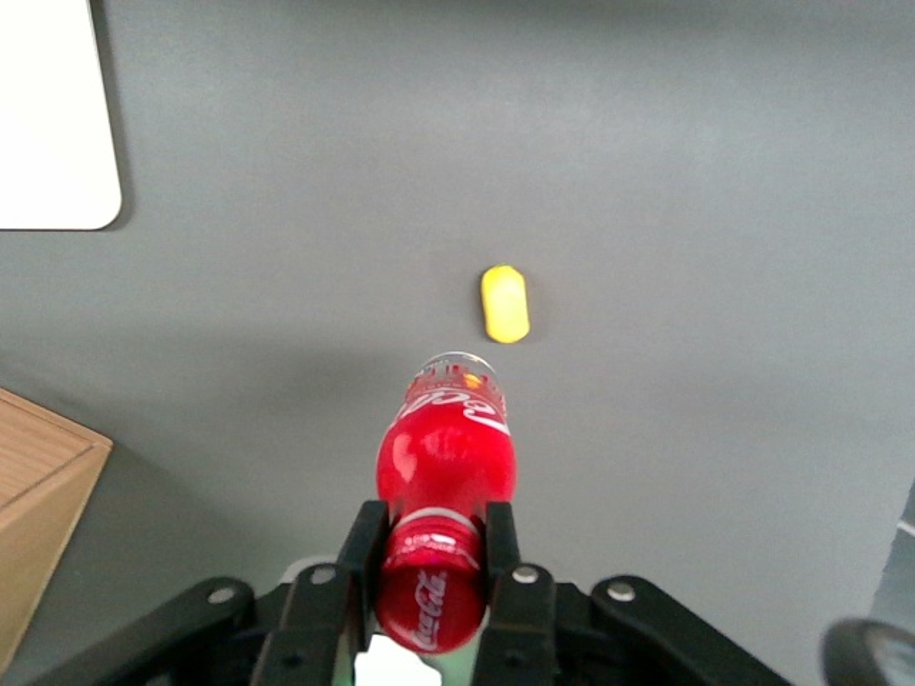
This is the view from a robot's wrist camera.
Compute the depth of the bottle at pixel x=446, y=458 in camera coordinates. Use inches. 6.5 inches
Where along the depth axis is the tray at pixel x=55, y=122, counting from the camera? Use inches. 20.7 inches
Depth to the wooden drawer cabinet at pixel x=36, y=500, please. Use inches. 19.9 inches
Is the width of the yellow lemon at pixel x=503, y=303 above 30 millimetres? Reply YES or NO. YES
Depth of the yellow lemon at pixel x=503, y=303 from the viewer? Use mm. 553 millimetres
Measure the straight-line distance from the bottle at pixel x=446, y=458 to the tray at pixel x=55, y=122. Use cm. 58.6 centimetres
